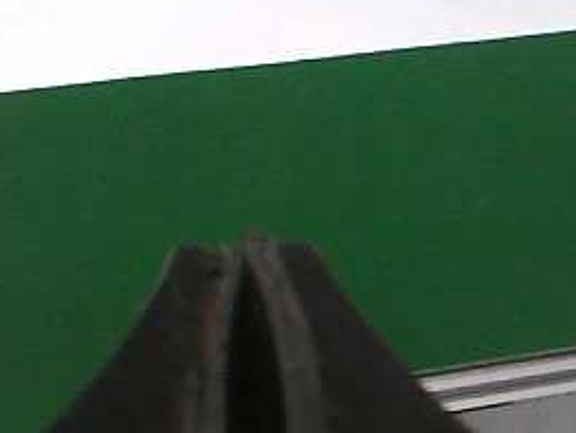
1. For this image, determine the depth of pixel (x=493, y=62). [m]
0.441
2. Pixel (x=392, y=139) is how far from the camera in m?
0.407
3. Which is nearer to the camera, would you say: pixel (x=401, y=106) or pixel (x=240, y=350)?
pixel (x=240, y=350)
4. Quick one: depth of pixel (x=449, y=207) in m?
0.385
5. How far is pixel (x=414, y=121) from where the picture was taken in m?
0.414
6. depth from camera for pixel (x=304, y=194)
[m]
0.385
